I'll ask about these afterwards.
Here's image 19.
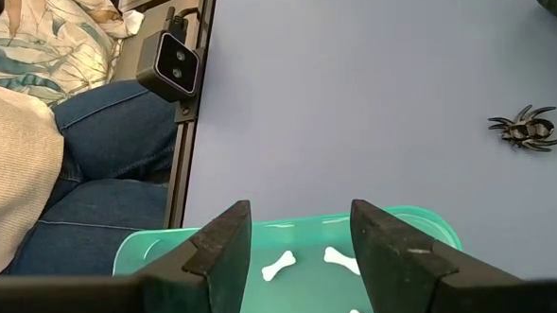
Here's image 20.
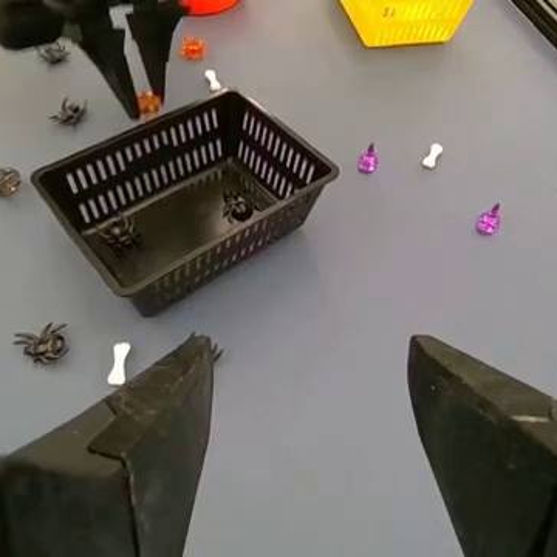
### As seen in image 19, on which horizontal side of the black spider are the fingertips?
left

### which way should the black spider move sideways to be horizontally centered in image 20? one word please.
right

